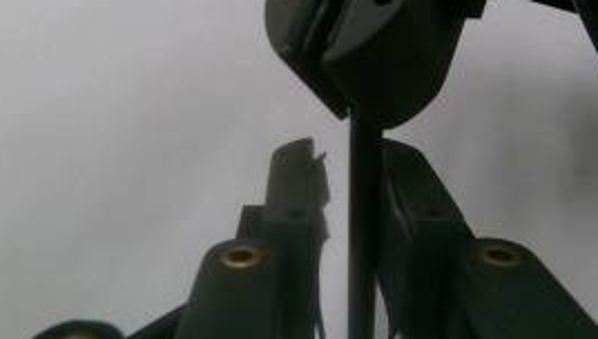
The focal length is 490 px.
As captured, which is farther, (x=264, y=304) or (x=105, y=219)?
(x=105, y=219)

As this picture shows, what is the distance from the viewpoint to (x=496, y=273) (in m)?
0.067

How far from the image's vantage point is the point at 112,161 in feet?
0.761

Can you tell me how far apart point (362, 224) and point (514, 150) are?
0.725 feet

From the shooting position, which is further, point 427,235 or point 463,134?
point 463,134

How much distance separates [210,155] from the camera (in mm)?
244

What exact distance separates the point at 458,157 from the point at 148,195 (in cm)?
16.5

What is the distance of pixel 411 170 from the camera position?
0.292 ft

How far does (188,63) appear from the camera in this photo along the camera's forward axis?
30.3 centimetres

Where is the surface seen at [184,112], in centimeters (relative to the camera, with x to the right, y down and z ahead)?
(-6.3, -3.2, 26.6)

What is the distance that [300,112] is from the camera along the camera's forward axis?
0.920ft

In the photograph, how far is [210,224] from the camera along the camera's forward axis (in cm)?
21.3

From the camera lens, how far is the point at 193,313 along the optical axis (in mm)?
61

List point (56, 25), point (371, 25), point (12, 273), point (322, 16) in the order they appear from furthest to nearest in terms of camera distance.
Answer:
point (56, 25), point (12, 273), point (322, 16), point (371, 25)

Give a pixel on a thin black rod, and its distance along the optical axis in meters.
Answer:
(364, 250), 0.092 meters

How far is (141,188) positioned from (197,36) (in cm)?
14.5

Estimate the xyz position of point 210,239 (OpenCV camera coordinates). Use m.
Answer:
(-0.037, 0.030, 0.206)

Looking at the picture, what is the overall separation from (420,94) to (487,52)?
339 mm
